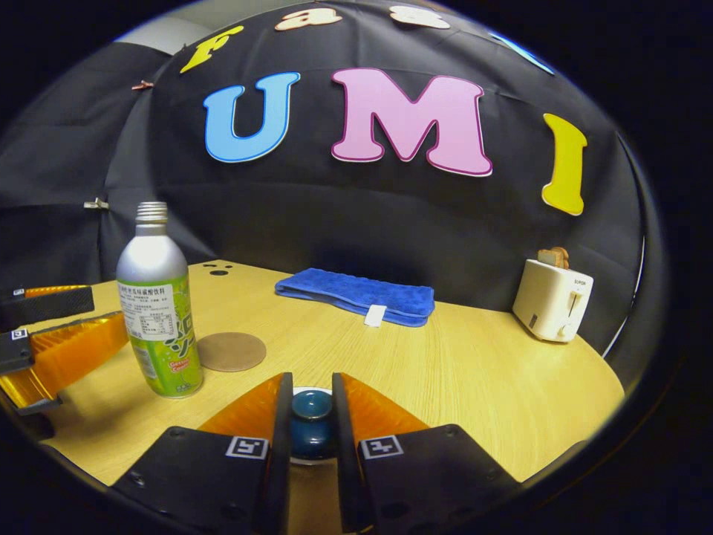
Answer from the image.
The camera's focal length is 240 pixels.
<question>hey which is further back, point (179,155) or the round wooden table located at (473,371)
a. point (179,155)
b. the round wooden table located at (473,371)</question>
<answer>a.</answer>
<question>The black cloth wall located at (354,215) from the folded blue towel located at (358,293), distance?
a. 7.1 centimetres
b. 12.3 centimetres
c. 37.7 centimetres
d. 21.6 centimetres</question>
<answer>d.</answer>
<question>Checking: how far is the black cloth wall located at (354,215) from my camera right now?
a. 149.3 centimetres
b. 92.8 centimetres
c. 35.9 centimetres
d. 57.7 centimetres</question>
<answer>d.</answer>
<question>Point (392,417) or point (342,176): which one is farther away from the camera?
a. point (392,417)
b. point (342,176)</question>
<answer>b.</answer>
